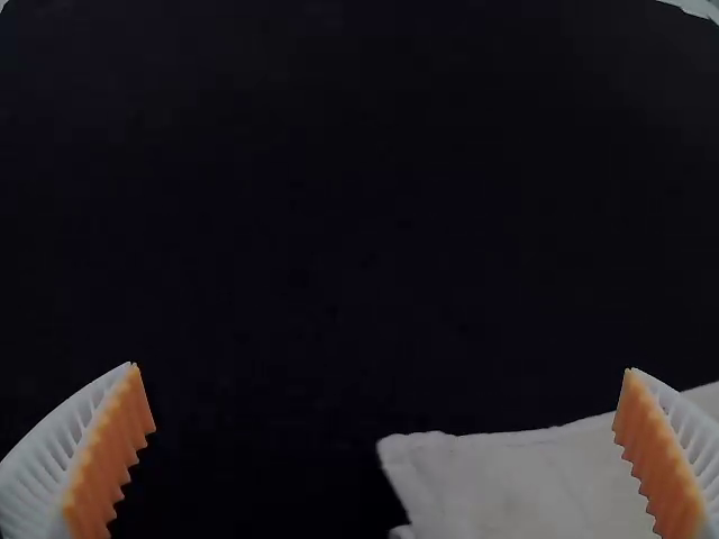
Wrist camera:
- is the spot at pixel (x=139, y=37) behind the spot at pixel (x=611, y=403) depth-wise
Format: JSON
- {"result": true}
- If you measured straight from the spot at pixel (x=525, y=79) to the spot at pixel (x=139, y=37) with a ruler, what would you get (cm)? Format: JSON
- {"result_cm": 33.2}
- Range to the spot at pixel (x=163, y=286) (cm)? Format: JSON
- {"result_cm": 30.1}
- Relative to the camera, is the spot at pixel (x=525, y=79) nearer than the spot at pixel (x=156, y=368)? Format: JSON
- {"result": false}
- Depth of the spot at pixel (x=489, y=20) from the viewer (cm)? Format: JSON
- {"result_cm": 55.8}
